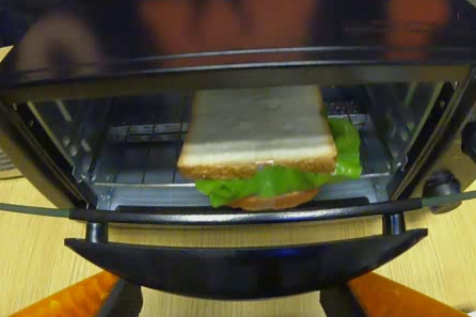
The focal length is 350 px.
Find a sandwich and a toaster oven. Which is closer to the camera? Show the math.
Sandwich: at (269, 148), depth ≈ 21.4 cm
Toaster oven: at (364, 26), depth ≈ 17.0 cm
Depths: 17.0 < 21.4
Closer: toaster oven
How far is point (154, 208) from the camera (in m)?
0.268
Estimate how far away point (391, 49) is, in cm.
15.3
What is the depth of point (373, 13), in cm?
18.0
